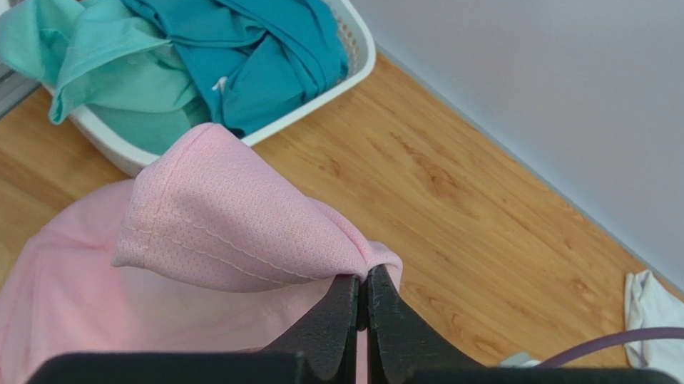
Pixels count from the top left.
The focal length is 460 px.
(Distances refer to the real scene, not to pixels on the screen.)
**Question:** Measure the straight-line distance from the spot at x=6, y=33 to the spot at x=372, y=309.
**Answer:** approx 37 centimetres

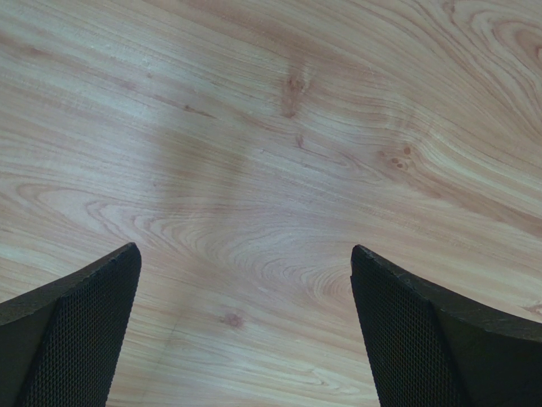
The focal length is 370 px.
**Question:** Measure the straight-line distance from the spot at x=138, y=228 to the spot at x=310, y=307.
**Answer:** approx 14 centimetres

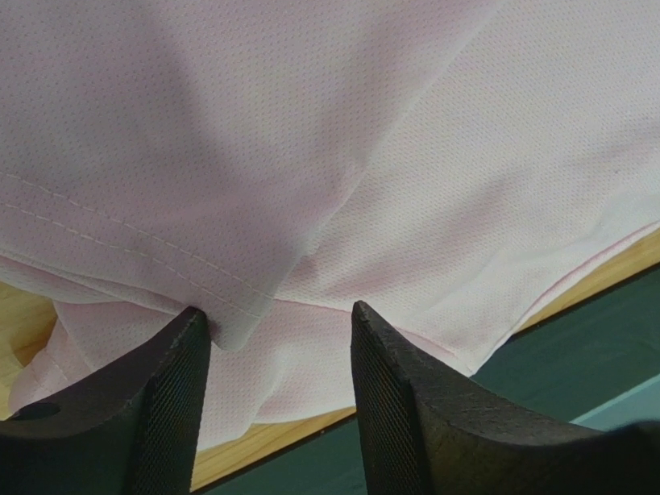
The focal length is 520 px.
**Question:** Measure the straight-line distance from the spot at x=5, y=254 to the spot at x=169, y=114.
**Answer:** approx 5 centimetres

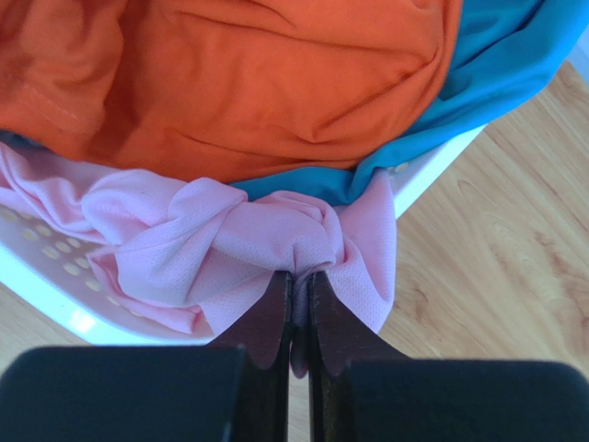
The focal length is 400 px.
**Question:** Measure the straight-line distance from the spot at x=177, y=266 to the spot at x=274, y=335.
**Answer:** approx 6 centimetres

